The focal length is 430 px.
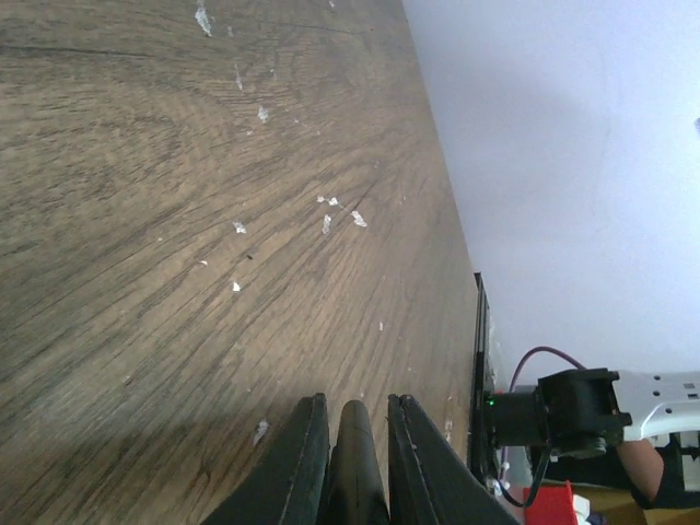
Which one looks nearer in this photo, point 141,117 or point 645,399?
point 141,117

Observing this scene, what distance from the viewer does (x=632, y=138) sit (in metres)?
0.622

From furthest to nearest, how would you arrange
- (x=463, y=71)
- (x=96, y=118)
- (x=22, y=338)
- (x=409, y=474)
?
1. (x=463, y=71)
2. (x=96, y=118)
3. (x=22, y=338)
4. (x=409, y=474)

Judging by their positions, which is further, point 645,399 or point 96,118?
point 645,399

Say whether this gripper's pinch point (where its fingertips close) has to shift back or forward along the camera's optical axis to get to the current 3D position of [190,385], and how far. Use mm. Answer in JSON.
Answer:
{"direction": "forward", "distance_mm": 34}

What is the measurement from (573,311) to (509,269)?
143mm

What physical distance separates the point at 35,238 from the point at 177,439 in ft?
0.211

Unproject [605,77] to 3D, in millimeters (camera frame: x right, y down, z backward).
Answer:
(353, -266, -596)

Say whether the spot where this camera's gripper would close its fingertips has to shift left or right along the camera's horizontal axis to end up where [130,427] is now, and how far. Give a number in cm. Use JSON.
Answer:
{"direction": "left", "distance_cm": 5.8}

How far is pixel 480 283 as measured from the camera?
761 millimetres

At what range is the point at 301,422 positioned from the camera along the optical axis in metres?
0.076

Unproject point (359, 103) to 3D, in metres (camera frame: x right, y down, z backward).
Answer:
(0.004, -0.125, -0.328)

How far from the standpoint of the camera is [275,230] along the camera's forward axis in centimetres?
18.8

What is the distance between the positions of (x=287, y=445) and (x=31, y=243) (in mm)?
75

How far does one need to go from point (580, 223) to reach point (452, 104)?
28.5cm

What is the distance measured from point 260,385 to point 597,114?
2.160ft

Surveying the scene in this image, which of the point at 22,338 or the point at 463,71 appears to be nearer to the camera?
the point at 22,338

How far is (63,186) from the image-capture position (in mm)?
104

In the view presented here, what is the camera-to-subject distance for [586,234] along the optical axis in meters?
0.703

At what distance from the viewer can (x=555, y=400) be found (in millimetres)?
470

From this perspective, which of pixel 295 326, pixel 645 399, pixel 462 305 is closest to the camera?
pixel 295 326

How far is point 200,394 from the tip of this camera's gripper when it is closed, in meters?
0.061

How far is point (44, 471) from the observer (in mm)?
89

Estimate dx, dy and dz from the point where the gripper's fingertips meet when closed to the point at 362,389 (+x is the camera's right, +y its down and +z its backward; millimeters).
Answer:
(4, 34, -144)

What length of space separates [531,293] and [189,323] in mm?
743

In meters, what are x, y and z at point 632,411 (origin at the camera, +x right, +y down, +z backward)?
(0.284, 0.148, -0.432)

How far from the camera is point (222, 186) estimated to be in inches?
6.31
